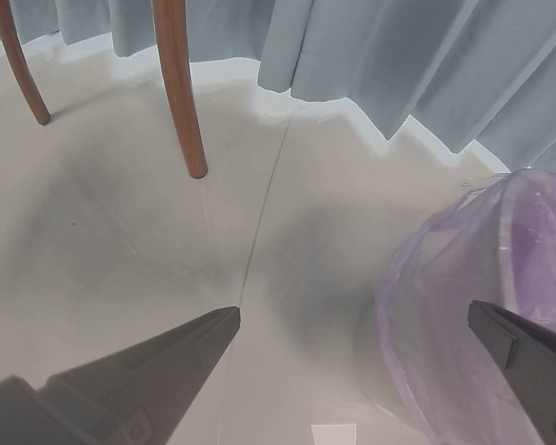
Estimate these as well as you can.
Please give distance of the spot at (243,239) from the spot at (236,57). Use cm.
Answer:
About 38.5 centimeters.
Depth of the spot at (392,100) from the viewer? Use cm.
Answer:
About 37.0 centimeters.
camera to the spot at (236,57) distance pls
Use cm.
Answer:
About 46.0 centimeters.
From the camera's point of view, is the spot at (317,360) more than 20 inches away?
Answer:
No.
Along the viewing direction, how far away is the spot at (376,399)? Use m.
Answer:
About 0.254 meters.
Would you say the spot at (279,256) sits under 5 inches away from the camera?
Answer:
No.
